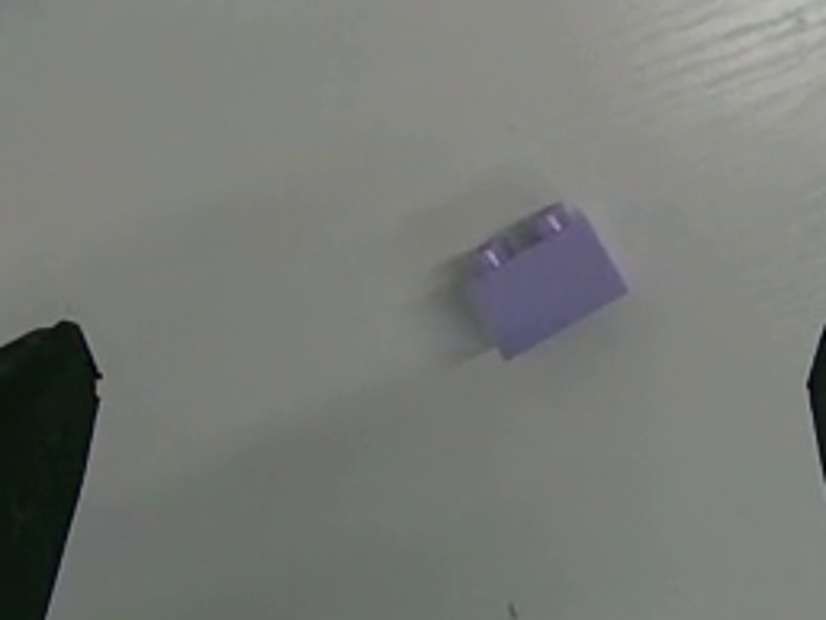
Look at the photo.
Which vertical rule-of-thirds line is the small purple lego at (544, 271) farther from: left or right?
Left
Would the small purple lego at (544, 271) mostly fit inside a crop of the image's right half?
Yes
